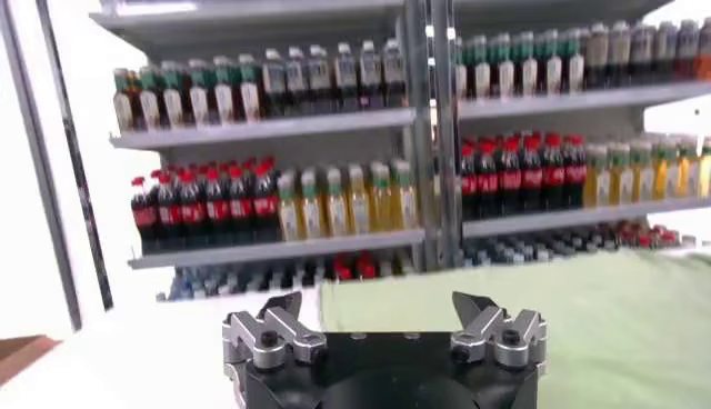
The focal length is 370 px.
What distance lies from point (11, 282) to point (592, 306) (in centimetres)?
240.1

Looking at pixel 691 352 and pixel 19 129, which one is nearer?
pixel 691 352

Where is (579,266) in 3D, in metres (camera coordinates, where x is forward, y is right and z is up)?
(0.485, 0.296, -0.078)

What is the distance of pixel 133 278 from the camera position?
5.829ft

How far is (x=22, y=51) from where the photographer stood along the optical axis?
1532 mm

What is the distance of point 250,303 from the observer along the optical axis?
472 millimetres

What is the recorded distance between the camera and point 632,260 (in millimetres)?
484

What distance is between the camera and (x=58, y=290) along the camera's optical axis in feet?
5.924

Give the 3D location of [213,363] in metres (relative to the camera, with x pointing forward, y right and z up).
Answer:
(0.363, -0.145, -0.156)

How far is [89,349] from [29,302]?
196.4cm

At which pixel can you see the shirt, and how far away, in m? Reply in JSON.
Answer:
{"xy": [554, 321], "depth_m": 0.378}

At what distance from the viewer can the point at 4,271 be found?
175.2cm

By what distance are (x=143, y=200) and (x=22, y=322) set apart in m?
1.680

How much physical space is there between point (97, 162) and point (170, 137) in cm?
114.5

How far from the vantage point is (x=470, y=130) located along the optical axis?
42.88 inches

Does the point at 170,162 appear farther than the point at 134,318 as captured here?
Yes

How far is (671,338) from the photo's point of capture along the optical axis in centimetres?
33.9

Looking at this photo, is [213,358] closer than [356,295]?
Yes
